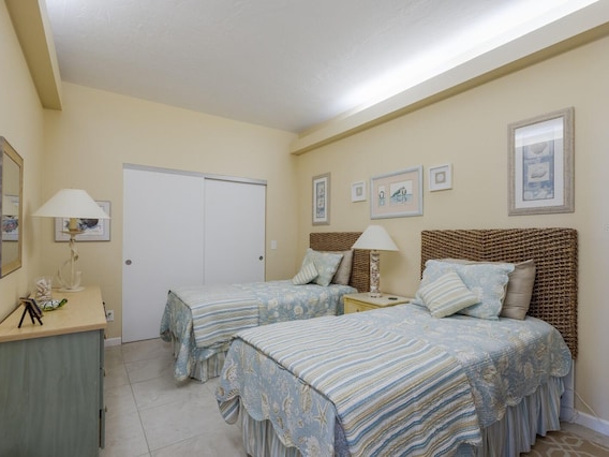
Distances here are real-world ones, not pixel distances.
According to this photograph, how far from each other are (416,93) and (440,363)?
8.02ft

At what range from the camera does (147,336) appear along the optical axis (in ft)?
12.1

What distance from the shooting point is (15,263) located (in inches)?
80.4

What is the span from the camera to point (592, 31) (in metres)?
1.99

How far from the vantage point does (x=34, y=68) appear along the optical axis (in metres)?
2.40

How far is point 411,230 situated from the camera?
3.21 m

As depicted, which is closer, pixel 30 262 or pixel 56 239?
pixel 30 262

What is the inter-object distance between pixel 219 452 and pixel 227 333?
3.27 ft

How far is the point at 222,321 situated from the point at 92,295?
3.31ft

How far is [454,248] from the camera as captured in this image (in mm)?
2747

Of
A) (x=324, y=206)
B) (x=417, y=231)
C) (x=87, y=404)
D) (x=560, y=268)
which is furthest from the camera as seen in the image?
(x=324, y=206)

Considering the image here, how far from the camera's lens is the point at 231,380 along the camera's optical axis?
69.7 inches

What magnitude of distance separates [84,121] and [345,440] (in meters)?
3.80

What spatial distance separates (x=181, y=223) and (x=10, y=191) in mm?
2054

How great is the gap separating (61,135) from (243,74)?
1967 mm

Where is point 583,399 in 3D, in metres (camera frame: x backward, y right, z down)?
(-2.07, 1.77, 1.09)

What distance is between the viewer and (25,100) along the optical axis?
233 centimetres

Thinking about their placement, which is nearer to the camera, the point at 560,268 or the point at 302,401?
the point at 302,401

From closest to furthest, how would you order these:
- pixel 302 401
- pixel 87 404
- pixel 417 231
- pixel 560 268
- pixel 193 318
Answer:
pixel 302 401 → pixel 87 404 → pixel 560 268 → pixel 193 318 → pixel 417 231

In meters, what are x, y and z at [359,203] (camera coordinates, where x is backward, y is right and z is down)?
(-3.81, 0.65, -0.29)

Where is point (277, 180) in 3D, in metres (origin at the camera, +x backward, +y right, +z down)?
(-4.68, -0.40, -0.69)

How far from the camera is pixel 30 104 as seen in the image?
2532mm

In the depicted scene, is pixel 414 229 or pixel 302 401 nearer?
pixel 302 401
